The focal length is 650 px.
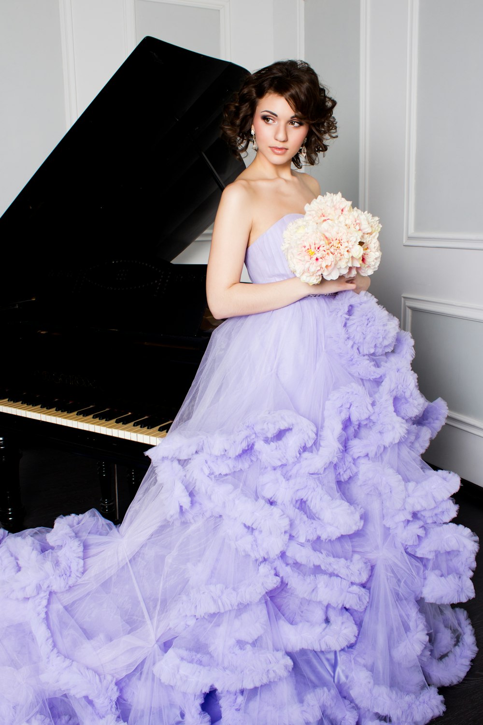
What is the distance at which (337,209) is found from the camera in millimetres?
1899

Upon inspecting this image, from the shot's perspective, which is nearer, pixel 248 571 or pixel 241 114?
pixel 248 571

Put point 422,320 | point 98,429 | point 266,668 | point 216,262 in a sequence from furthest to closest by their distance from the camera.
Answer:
point 422,320 → point 98,429 → point 216,262 → point 266,668

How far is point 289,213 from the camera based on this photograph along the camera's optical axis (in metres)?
2.18

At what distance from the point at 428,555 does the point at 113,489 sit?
1.78m

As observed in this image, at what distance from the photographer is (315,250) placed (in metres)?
1.87

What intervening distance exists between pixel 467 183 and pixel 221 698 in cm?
277

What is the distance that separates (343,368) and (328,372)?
0.06 m

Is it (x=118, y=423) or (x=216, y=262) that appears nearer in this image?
(x=216, y=262)

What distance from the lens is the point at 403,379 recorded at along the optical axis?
203 centimetres

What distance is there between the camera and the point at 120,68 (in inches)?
92.7

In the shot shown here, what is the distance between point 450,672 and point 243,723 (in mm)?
769

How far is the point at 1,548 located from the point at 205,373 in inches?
33.6

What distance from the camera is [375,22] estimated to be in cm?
405

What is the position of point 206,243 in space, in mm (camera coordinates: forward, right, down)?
(5156, -278, -940)

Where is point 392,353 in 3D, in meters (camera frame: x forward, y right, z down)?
(2.15, 0.50, -0.03)

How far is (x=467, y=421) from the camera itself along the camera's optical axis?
359 cm

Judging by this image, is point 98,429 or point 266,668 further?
point 98,429

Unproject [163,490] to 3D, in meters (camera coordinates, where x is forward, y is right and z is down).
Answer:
(1.94, -0.23, 0.38)

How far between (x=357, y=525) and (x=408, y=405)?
0.44 m

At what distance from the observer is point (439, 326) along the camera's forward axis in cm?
375

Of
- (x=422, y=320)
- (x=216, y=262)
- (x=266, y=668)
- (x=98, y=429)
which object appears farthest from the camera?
(x=422, y=320)

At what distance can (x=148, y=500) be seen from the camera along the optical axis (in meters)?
2.03
